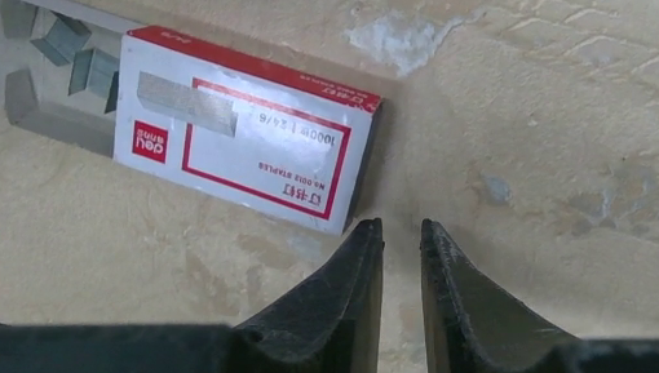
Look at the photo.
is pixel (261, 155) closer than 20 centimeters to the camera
yep
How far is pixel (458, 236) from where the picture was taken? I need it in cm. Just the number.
16
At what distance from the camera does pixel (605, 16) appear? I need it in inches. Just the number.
5
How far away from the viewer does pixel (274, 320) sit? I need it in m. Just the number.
0.09
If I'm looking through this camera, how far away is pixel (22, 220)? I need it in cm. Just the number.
20
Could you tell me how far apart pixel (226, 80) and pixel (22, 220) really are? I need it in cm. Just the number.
11
